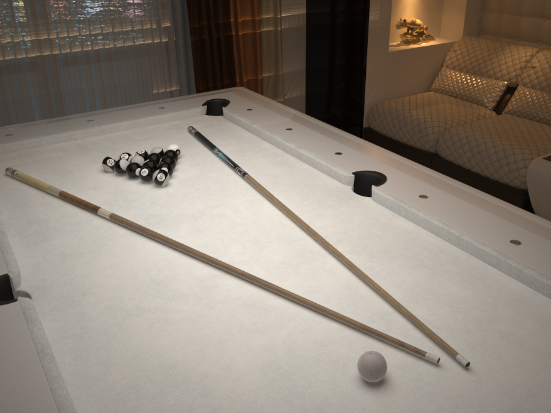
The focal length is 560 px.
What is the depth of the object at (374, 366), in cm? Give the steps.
Edges: (372, 350), (372, 382)
Physical size ≈ 6.1 cm
Size in pixels = 382 - 350 = 32 px
Distance = focal length · physical size / size in pixels = 560 · 6.1 / 32 = 106.8 cm
